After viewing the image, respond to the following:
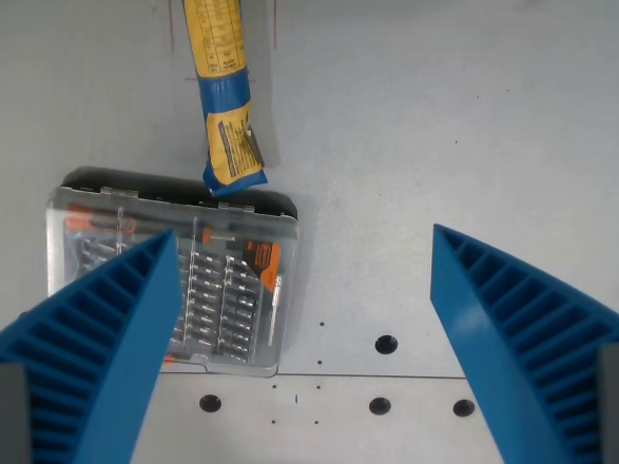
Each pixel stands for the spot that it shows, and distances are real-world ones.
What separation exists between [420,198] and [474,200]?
39 millimetres

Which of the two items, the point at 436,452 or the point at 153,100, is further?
the point at 436,452

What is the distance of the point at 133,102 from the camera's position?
16.76 inches

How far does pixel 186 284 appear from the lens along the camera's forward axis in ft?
1.50

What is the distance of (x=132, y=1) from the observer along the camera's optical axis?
40.0cm

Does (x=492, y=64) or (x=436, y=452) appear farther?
(x=436, y=452)

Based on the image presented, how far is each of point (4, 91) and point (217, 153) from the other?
0.483 ft

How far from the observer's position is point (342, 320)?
0.50m

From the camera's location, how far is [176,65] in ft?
1.36

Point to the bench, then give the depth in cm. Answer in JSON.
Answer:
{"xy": [444, 113], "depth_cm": 43.1}

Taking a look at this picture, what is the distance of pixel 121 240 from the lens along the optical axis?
0.44 meters

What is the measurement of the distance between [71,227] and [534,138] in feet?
1.06

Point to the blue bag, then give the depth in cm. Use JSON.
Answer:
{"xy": [220, 71], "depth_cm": 38.4}

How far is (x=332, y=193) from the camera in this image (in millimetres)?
454

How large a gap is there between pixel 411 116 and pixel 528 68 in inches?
3.17

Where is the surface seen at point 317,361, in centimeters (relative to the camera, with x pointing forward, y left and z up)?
(51.2, -0.7, -10.4)

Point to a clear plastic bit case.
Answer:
[233, 282]

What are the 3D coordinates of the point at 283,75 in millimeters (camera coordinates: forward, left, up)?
(419, 17, 103)

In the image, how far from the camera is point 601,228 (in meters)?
0.47

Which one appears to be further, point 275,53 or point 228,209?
point 228,209
